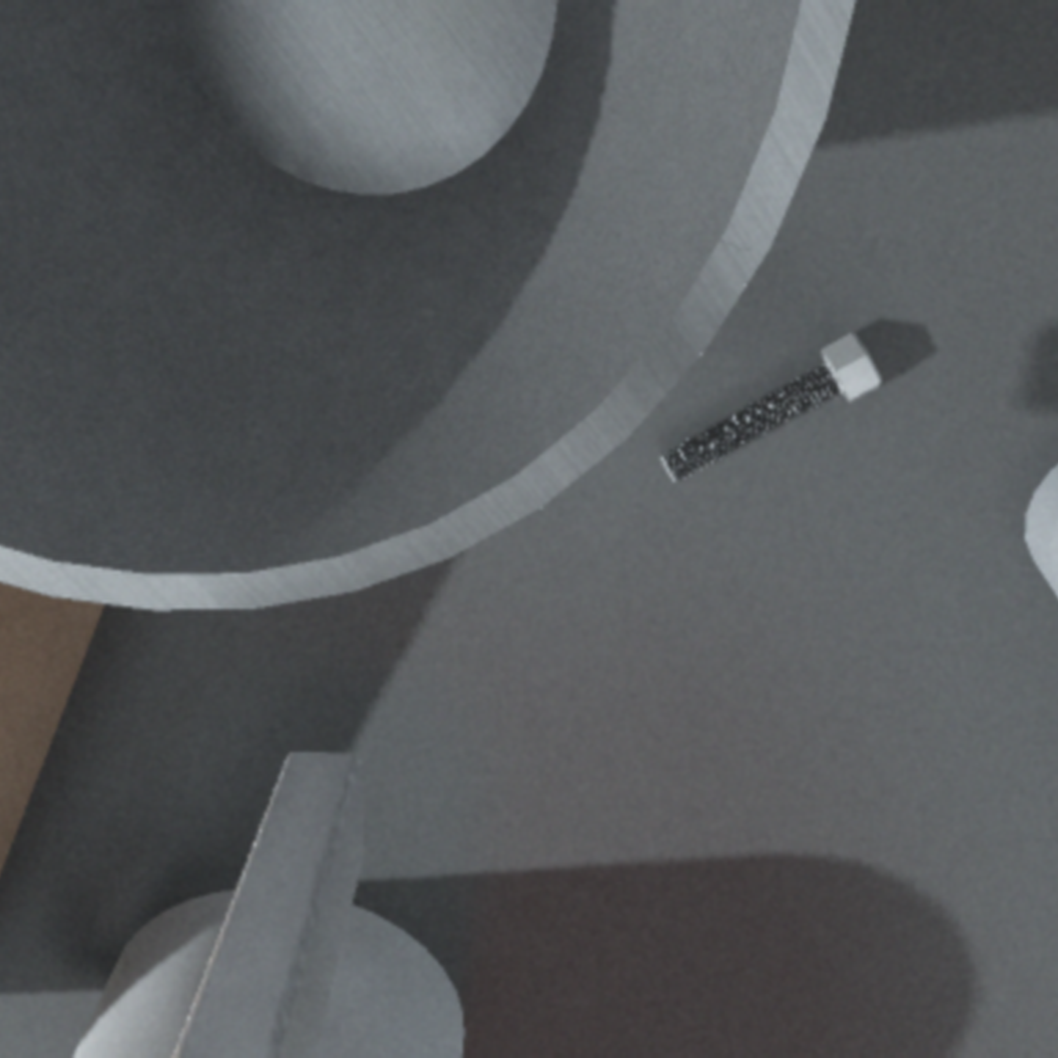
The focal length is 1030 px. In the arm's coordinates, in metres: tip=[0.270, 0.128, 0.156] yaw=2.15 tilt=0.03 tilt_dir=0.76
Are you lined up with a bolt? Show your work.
Bolt: pixel (775, 409)
Where the gripper would land: (688, 495)
Offset right in the picture ~ 0.011 m
Offset up in the picture ~ 0.019 m
Picture right, in the arm's axes = (cos(yaw), sin(yaw)) = (cos(2.15), sin(2.15)) = (-0.547, 0.837)
Picture up, in the arm's axes = (-sin(yaw), cos(yaw)) = (-0.837, -0.547)
Move = offset right * picture right + offset up * picture up = 0.011 * (-0.547, 0.837) + 0.019 * (-0.837, -0.547) = (-0.022, -0.001) m
New position = tip + move = (0.270, 0.128) + (-0.022, -0.001) = (0.248, 0.127) m
Distance to move = sqrt((-0.022)**2 + (-0.001)**2) = 0.022 m
Lined up (within 0.02 m)? 0.022 >= 0.02, so no
